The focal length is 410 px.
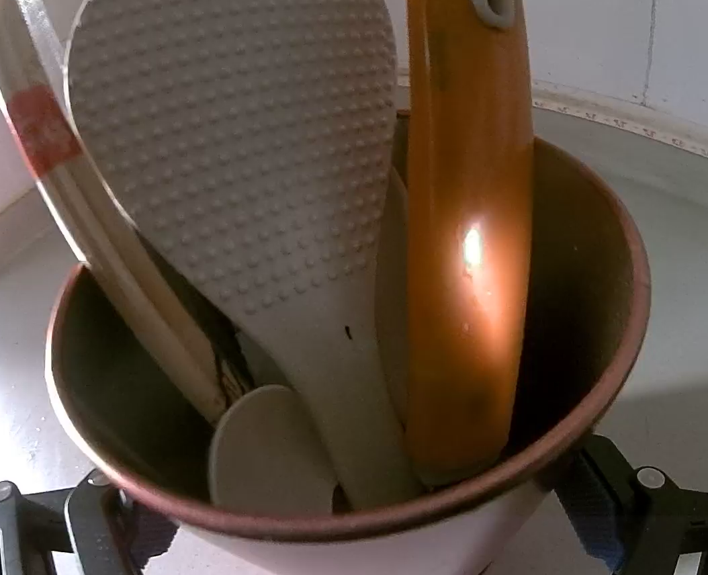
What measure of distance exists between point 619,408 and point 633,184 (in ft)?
0.688

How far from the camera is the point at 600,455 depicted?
0.238 feet

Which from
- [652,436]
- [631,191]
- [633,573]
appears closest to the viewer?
[633,573]

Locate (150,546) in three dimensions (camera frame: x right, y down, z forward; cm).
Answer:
(-4.3, 5.5, 6.7)

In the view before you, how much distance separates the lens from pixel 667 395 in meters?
0.151

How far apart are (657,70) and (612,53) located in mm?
42

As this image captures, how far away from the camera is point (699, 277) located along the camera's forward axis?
0.199 metres

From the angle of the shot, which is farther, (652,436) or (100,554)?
(652,436)

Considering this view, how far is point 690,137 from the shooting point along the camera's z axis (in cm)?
24.8

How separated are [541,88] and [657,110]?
110 millimetres

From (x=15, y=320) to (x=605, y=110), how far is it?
0.514m

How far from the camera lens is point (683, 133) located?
25.0 cm

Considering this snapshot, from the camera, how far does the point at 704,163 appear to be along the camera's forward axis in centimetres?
24.6

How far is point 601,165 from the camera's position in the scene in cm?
29.8

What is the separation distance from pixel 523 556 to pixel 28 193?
1.653ft

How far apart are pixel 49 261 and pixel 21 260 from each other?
2.04 inches

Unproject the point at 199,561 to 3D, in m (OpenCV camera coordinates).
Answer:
(-0.059, 0.105, 0.126)

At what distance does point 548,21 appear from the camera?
0.902 feet

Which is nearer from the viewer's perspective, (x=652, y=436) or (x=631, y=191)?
(x=652, y=436)

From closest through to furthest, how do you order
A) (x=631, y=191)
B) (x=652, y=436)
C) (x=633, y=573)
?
1. (x=633, y=573)
2. (x=652, y=436)
3. (x=631, y=191)

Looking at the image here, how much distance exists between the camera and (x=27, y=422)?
17.7cm

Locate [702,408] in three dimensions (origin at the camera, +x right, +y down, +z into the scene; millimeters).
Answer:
(167, 61, 141)
